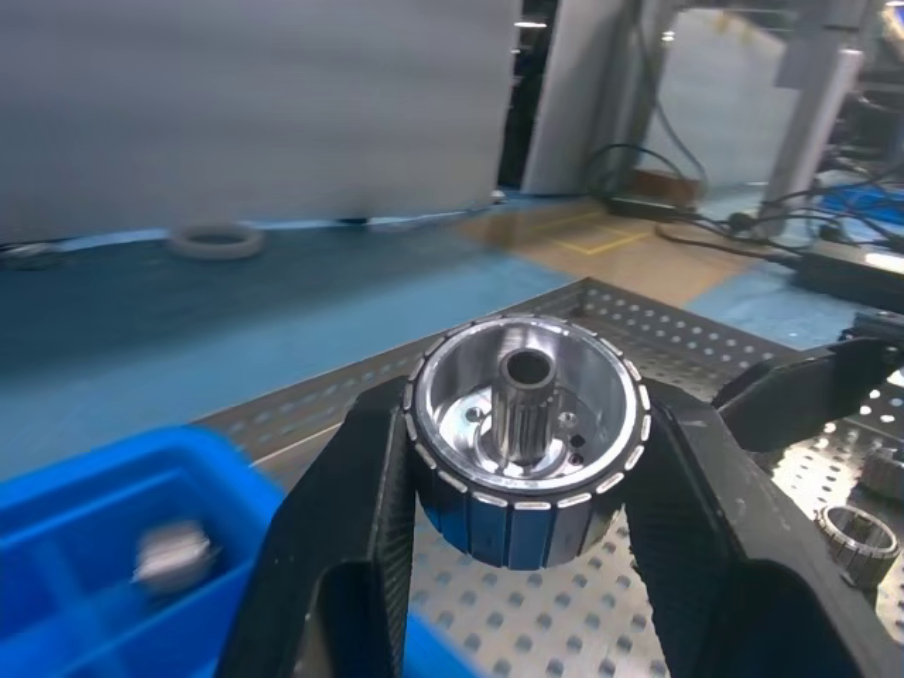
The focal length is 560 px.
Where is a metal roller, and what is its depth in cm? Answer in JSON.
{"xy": [526, 408], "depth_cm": 8.2}
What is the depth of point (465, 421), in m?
0.09
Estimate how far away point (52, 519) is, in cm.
19.3
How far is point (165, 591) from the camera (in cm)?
20.6
